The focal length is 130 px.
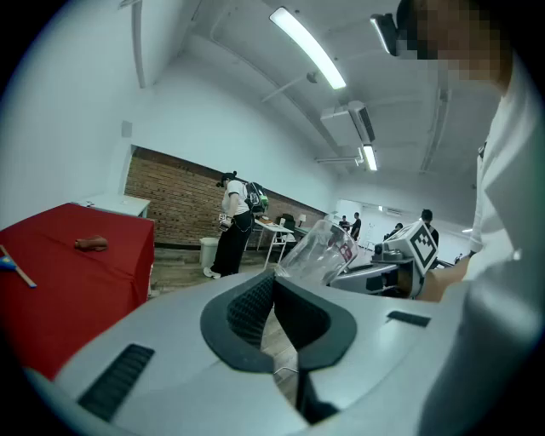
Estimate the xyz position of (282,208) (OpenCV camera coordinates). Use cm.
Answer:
(24.1, -19.4, 314.9)

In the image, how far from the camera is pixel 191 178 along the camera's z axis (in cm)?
177.5

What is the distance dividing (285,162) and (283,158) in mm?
108

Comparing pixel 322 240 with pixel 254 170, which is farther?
pixel 254 170

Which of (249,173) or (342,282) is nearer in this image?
(342,282)

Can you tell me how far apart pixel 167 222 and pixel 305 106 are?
127.53 inches

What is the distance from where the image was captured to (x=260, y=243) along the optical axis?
9.971 ft

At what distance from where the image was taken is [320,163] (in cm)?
371.3

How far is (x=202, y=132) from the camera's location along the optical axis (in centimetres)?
161.3

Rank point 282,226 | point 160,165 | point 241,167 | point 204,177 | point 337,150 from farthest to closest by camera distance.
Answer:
point 337,150 → point 282,226 → point 241,167 → point 204,177 → point 160,165

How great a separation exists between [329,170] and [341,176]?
0.596 meters

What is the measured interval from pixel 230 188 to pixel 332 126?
2.039m

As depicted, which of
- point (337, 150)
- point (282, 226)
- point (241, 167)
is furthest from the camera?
point (337, 150)

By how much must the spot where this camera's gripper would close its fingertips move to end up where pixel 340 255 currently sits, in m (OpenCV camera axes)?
(0.073, -0.007, 0.029)

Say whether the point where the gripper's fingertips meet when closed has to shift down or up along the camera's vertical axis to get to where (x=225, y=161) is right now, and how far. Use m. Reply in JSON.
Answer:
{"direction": "up", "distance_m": 0.978}

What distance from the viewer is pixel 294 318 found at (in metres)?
0.075

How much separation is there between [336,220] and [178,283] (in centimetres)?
493.3

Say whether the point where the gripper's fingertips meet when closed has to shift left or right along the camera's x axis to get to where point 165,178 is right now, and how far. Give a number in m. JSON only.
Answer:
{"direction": "left", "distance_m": 1.581}

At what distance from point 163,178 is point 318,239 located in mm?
2210

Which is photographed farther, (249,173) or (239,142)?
(249,173)

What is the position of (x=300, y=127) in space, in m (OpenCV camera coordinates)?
(0.671, -2.163, 2.711)

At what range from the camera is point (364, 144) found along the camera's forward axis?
201.0 cm

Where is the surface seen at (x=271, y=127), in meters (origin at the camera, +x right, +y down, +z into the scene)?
(-0.028, -1.850, 2.349)

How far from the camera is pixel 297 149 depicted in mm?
2957

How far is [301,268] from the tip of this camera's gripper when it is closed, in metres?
0.050

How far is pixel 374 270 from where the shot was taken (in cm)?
14.2

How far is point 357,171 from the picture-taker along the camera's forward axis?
3.896 meters
